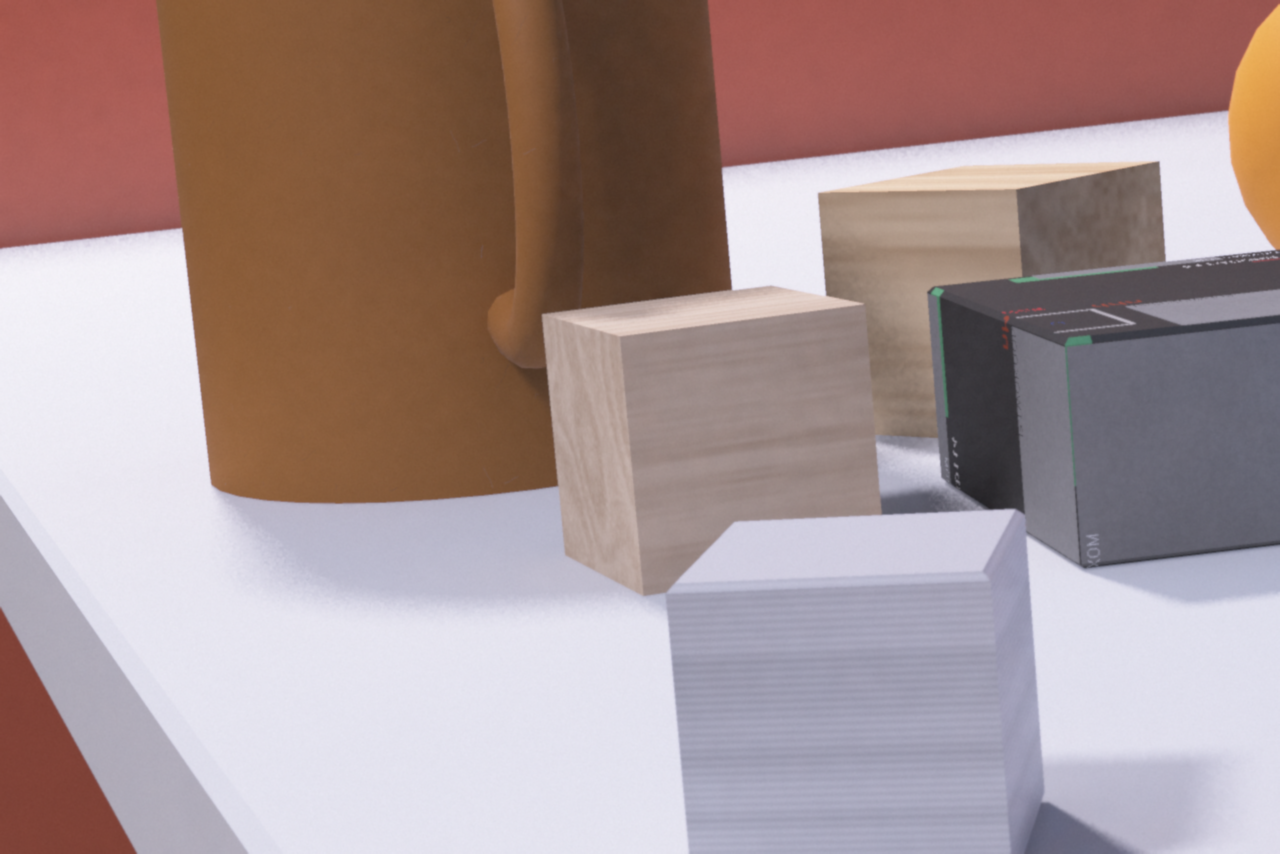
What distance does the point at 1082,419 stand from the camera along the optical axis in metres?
0.376

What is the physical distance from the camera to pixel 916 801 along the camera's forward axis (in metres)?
0.256

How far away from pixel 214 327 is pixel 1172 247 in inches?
12.38

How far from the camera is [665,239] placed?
0.483 meters

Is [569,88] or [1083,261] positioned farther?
[1083,261]

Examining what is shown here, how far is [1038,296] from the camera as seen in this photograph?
1.377 ft

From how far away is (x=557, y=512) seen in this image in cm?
45.3

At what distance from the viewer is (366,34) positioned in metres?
0.462

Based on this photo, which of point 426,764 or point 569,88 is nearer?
point 426,764

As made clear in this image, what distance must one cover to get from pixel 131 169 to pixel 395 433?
24.63 inches

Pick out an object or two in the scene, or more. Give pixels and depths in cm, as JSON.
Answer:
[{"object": "cube", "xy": [706, 423], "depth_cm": 38.7}]

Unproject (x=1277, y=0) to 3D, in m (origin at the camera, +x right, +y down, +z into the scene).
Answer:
(0.253, -0.169, 1.201)

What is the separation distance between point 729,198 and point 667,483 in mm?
616

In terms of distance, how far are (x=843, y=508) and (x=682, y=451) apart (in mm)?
24

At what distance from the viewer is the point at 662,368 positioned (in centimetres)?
38.5

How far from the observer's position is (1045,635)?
347 millimetres

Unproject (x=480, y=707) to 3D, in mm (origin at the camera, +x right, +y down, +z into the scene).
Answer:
(-18, 31, 337)

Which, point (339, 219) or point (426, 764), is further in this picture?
point (339, 219)
